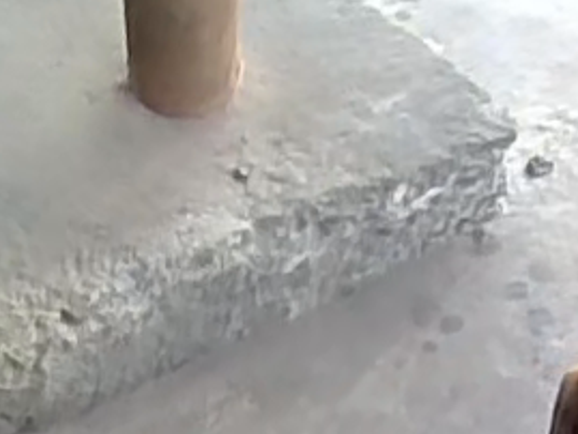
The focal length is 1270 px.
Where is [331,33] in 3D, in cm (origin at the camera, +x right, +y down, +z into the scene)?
(5.5, -24.0, 168.9)

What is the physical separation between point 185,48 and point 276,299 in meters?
0.324

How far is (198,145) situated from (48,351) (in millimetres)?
320

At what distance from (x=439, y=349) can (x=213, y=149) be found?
0.371 m

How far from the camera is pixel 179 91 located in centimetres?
154.8

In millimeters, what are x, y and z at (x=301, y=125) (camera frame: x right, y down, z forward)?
(15, -112, 1587)

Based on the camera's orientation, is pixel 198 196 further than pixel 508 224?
No

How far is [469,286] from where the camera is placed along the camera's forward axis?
1.639 metres

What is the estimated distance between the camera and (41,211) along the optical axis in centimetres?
148.6

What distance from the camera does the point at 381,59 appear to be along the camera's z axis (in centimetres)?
167.7

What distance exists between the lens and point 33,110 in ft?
5.081

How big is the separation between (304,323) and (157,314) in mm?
216

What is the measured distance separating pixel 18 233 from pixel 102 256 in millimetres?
109

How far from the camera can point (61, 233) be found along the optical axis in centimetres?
146.0

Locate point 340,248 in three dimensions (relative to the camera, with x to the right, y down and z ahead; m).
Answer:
(0.062, 0.039, 1.567)

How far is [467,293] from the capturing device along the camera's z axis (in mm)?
1633

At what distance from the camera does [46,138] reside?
153.1 cm

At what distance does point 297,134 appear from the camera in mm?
1580

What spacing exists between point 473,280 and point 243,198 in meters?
0.333
